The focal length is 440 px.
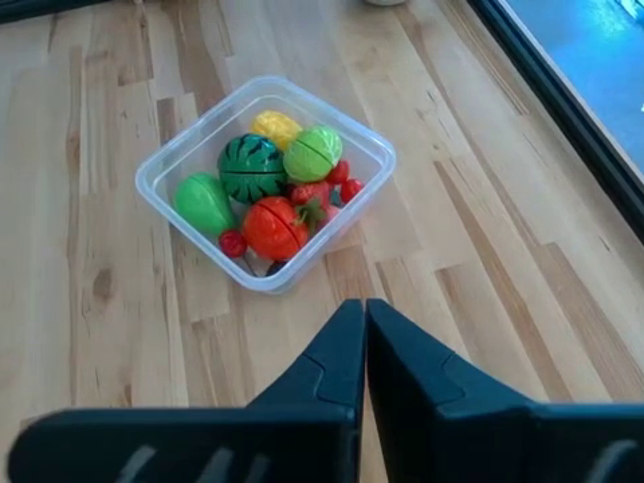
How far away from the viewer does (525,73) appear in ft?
1.579

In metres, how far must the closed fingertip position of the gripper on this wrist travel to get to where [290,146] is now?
0.278

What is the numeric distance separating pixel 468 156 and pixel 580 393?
23.3 centimetres

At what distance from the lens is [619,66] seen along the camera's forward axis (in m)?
1.563

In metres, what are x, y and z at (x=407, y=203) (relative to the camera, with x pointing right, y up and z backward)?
(0.080, 0.036, -0.416)

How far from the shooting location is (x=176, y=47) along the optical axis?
0.536 m

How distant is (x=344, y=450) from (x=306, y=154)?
1.094 feet

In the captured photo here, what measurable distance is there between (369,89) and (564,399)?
0.353 m

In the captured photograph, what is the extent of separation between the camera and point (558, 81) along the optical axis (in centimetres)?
45.8

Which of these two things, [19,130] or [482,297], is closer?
[482,297]

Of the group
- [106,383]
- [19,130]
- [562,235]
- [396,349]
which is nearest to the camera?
[396,349]

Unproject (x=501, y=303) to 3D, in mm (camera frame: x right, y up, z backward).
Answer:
(150, -52, -366)

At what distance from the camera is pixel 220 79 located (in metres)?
0.505

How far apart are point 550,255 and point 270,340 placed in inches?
9.99

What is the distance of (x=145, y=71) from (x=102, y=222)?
0.206 metres

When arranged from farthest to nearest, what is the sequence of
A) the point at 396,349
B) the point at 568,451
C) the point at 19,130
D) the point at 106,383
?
1. the point at 19,130
2. the point at 106,383
3. the point at 396,349
4. the point at 568,451

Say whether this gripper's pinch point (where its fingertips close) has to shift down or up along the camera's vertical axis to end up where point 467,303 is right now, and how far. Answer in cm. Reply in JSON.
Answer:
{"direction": "down", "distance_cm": 3.3}

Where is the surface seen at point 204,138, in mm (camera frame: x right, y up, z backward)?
(-108, 95, -408)

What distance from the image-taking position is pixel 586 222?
1.301ft

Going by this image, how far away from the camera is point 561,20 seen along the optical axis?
1.677 m

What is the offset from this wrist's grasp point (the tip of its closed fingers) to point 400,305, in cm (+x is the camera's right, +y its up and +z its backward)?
(5.5, -3.5, -26.1)

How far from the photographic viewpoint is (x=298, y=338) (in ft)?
1.185

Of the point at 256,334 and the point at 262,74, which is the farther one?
the point at 262,74

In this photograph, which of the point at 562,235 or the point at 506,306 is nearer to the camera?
the point at 506,306

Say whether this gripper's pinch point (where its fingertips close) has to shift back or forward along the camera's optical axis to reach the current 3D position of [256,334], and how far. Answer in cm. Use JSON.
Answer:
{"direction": "forward", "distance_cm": 25.5}

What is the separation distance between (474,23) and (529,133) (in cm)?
17.7

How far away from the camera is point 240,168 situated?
36.7 centimetres
